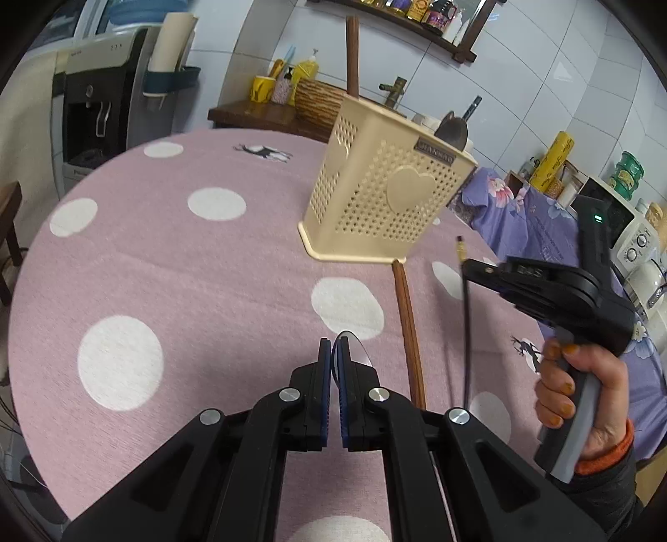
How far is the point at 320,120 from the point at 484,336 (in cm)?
68.9

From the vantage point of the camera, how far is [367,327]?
0.22m

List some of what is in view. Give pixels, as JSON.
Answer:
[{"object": "clear spoon", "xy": [354, 348]}]

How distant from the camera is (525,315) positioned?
36.9cm

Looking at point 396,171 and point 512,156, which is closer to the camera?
point 396,171

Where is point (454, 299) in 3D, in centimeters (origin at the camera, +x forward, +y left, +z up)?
(30.4, -15.5, -2.5)

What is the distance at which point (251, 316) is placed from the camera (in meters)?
0.18

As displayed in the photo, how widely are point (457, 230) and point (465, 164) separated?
0.30 metres

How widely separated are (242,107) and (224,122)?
4.61 inches

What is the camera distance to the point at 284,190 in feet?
1.08

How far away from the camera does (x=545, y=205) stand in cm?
78.6

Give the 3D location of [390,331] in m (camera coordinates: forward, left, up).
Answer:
(0.226, -0.051, -0.047)

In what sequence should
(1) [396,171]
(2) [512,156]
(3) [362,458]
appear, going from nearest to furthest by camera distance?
(3) [362,458] < (1) [396,171] < (2) [512,156]

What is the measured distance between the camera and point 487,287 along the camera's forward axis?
0.712 ft

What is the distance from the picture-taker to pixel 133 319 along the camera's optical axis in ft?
0.46

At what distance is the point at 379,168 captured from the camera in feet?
0.64

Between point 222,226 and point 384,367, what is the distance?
202 mm

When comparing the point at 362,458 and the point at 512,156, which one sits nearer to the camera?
the point at 362,458
